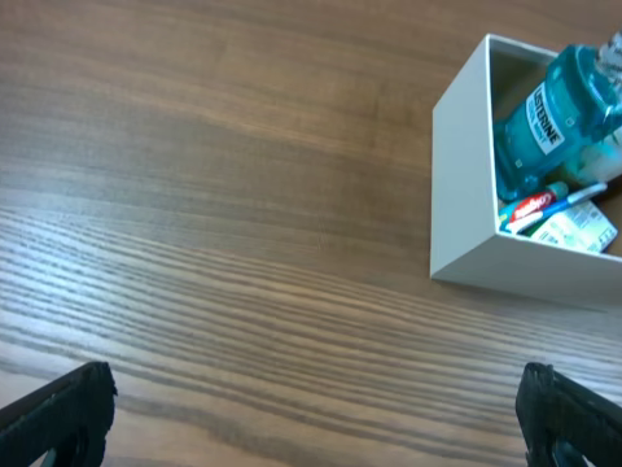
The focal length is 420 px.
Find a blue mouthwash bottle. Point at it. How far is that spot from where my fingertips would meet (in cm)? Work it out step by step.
Where the fingertips would meet: pixel (314, 383), depth ≈ 9.5 cm
Blue mouthwash bottle: pixel (569, 114), depth ≈ 31.1 cm
Ahead = object depth - fingertip depth = 31.1 - 9.5 = 21.6 cm
Right of the fingertips ≈ 18.8 cm
Down from the fingertips ≈ -12.3 cm
Straight-line distance = sqrt(ahead^2 + right^2 + down^2) = sqrt(21.6^2 + 18.8^2 + (-12.3)^2) = 31.2 cm
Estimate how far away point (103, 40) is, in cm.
39.5
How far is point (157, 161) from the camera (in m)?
0.357
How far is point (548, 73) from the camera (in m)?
0.332
